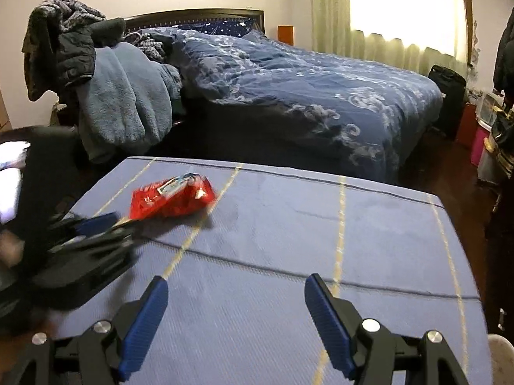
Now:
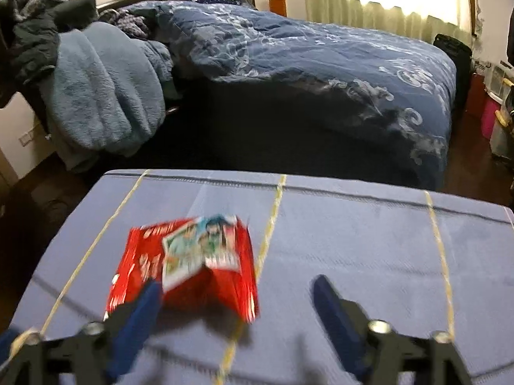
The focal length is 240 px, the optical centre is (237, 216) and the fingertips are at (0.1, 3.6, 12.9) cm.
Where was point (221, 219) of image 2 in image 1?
[192, 174]
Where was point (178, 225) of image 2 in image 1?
[167, 181]
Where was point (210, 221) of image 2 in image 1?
[186, 175]
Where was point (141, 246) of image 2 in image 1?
[143, 196]
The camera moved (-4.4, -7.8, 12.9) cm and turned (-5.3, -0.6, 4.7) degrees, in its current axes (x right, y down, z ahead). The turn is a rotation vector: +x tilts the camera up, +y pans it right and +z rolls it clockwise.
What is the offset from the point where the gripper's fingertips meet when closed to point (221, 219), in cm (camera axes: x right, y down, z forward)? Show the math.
In image 1: (192, 174)
Lens distortion: small
With the camera's turn undone = (192, 174) rotated by (5.3, 0.6, -4.7) degrees = (189, 155)
Shift in y = 155 - 219 = -64 px
Pixels from centre = 155 - 216 = -61 px
Depth = (focal length · move down - pixels from centre · move ahead) / shift = (240 · (-7.8) - (-61) · 12.9) / (-64) = (-1872 - (-786.9)) / (-64) = -1085.1 / (-64) = 17.0 cm
Right of the camera = (x - centre x) · depth / focal length = (221 - 237) · 17.0 / 240 = -1.1 cm
Down from the camera = (y - centre y) · depth / focal length = (219 - 216) · 17.0 / 240 = 0.2 cm
From the fingertips = (right, down, depth) - fingertips = (-1.1, 0.2, 17.0) - (0.1, 3.6, 12.9) = (-1.2, -3.4, 4.1) cm
Between the fingers? no
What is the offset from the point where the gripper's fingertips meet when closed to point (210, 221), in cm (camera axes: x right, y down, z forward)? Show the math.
In image 1: (186, 175)
Lens distortion: small
With the camera's turn undone = (186, 175) rotated by (5.3, 0.6, -4.7) degrees = (183, 156)
Shift in y = 156 - 221 = -65 px
Pixels from centre = 156 - 216 = -60 px
Depth = (focal length · move down - pixels from centre · move ahead) / shift = (240 · (-7.8) - (-60) · 12.9) / (-65) = (-1872 - (-774)) / (-65) = -1098 / (-65) = 16.9 cm
Right of the camera = (x - centre x) · depth / focal length = (210 - 237) · 16.9 / 240 = -1.9 cm
Down from the camera = (y - centre y) · depth / focal length = (221 - 216) · 16.9 / 240 = 0.4 cm
From the fingertips = (right, down, depth) - fingertips = (-1.9, 0.4, 16.9) - (0.1, 3.6, 12.9) = (-2.0, -3.2, 4.0) cm
Between the fingers? no
